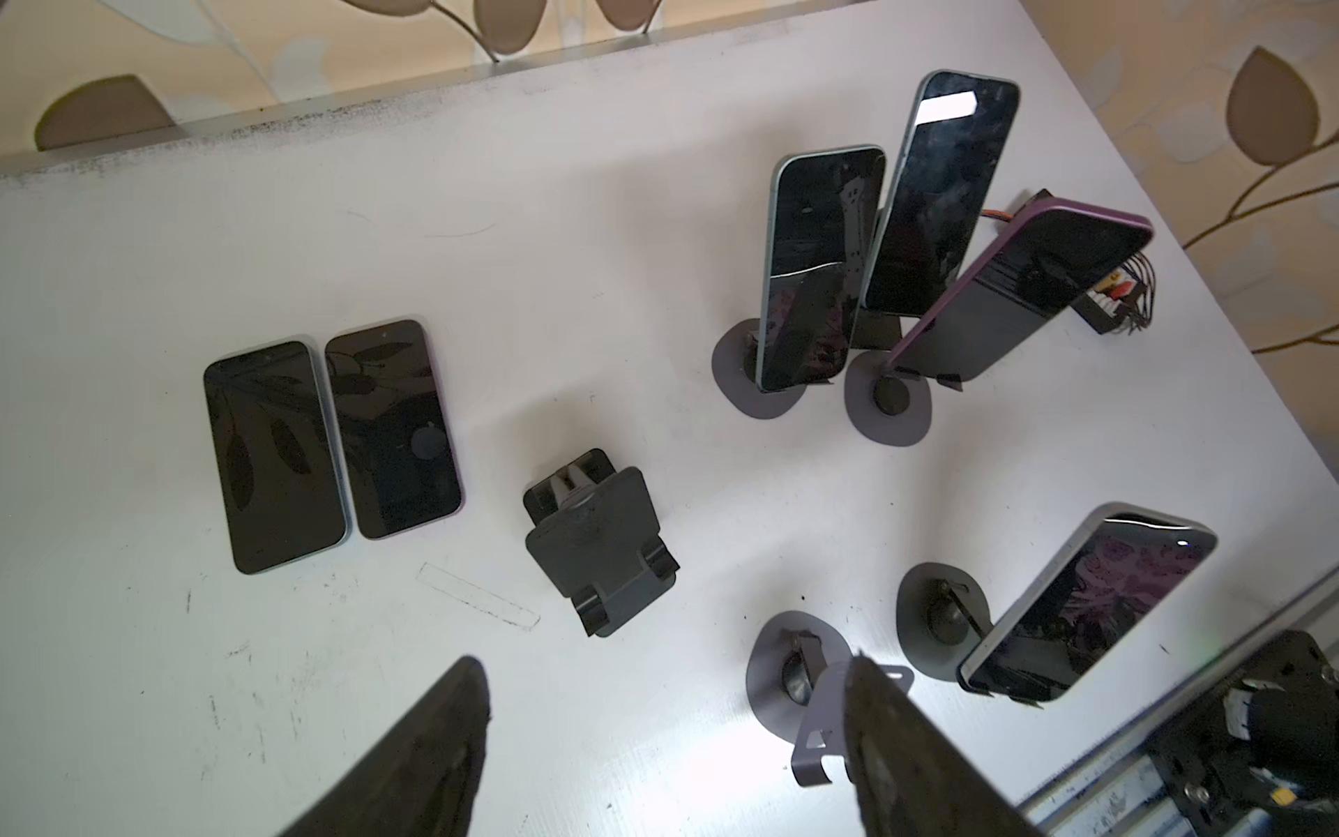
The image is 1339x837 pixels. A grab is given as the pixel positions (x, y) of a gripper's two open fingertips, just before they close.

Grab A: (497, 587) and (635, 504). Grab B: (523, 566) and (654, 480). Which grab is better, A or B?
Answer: B

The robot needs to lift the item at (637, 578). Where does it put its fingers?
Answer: [[524, 571], [660, 489]]

